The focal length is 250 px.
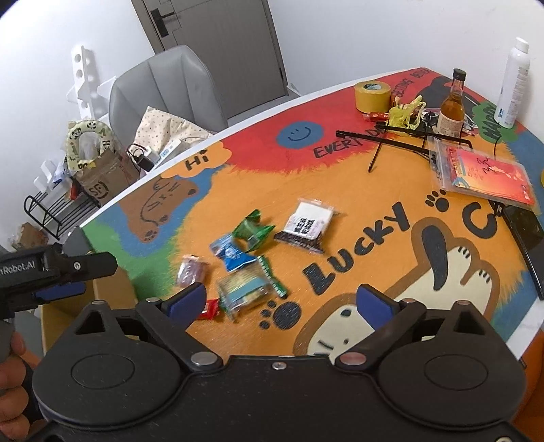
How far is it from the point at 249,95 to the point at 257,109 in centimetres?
14.4

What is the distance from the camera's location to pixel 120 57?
1.22m

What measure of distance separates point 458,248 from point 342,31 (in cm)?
114.5

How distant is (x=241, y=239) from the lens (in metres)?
0.36

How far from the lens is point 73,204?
170.5 cm

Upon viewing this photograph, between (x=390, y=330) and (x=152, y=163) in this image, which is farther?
(x=152, y=163)

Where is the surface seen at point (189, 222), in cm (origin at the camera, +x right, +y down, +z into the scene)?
(-15.4, -0.4, 41.7)

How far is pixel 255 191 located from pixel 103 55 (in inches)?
69.90

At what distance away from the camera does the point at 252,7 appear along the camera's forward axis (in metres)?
1.34

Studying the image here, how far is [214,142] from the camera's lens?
53.9 centimetres

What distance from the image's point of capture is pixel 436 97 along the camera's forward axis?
0.49m

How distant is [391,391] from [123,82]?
119.7 cm

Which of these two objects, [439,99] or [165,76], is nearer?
[439,99]

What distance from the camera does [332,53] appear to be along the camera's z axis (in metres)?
1.12

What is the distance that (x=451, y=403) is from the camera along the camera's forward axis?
3.4cm

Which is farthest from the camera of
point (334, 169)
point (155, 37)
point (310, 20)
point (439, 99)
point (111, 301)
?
point (155, 37)

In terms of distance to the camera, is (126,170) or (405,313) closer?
(405,313)

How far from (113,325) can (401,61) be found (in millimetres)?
1061

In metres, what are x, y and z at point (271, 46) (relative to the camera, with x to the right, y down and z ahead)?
(-0.057, -1.415, 1.649)

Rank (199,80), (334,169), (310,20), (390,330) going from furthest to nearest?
(310,20) → (199,80) → (334,169) → (390,330)

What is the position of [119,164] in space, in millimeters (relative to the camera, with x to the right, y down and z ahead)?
(-1118, -424, 1486)

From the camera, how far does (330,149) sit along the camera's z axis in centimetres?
44.3

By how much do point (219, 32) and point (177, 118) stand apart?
1087mm
